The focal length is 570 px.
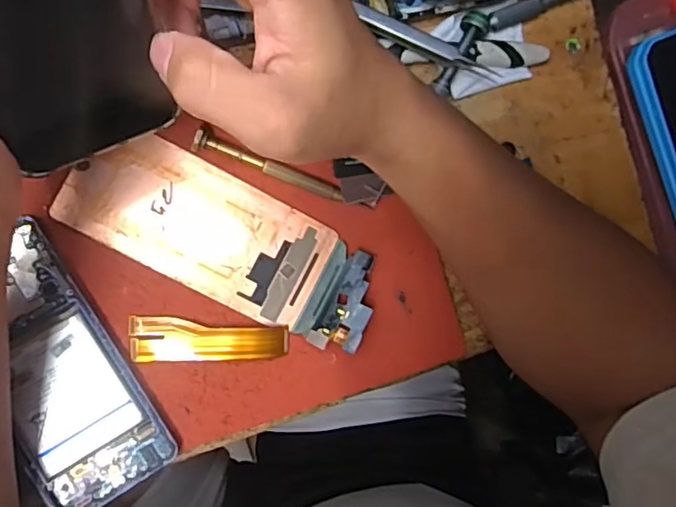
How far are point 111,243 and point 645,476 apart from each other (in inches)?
11.78

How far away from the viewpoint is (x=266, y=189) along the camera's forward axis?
33.3 cm

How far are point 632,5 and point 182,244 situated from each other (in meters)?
0.36

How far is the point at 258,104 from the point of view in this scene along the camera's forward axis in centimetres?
19.3

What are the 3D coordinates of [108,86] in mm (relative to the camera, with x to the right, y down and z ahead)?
(-99, -72, 240)

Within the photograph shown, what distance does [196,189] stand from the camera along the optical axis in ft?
1.07

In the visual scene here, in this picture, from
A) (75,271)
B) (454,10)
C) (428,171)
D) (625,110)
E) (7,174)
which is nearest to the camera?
(7,174)

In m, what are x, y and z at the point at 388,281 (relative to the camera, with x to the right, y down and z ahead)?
(0.030, 0.017, 0.347)

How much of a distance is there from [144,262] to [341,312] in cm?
11.7

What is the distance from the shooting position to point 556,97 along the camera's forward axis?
14.68 inches

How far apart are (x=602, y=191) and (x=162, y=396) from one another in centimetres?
30.5

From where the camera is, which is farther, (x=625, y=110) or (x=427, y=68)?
(x=625, y=110)

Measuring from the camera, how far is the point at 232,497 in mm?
514

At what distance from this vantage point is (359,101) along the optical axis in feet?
0.72

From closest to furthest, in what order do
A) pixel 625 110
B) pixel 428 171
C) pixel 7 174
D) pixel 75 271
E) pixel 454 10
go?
pixel 7 174 → pixel 428 171 → pixel 75 271 → pixel 454 10 → pixel 625 110

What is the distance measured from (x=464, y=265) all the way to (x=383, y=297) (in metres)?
0.07

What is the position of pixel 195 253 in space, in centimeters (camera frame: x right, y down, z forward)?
(-8.3, 0.0, 32.6)

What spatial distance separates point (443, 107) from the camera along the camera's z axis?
0.26 meters

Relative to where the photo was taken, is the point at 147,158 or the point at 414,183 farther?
the point at 147,158

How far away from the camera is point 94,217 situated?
0.32 m

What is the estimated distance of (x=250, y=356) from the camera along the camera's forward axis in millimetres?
332

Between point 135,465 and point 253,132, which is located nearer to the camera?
point 253,132

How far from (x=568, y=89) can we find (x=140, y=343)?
1.019 ft
